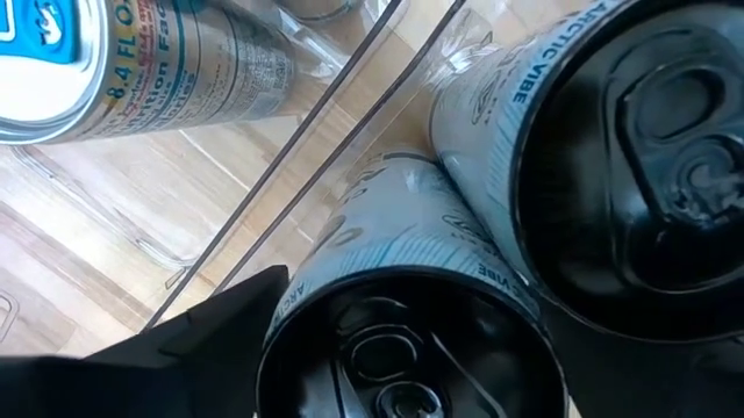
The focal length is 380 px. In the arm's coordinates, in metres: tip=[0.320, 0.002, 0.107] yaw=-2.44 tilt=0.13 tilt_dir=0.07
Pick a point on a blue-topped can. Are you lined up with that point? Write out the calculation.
Blue-topped can: pixel (122, 67)
Where the gripper would land: (411, 273)
Error right in the image ~ -0.065 m
Error up in the image ~ 0.055 m
Image right, in the arm's axes = (cos(yaw), sin(yaw)) = (cos(-2.44), sin(-2.44)) = (-0.764, -0.645)
Image up, in the arm's axes = (-sin(yaw), cos(yaw)) = (0.645, -0.764)
Move = error right * image right + error up * image up = -0.065 * (-0.764, -0.645) + 0.055 * (0.645, -0.764) = (0.085, 0.000) m
Goal = tip + move = (0.320, 0.002) + (0.085, 0.000) = (0.405, 0.002) m
Length of the move = sqrt(0.085**2 + 0.000**2) = 0.085 m
Lined up (within 0.02 m)? 0.085 >= 0.02, so no
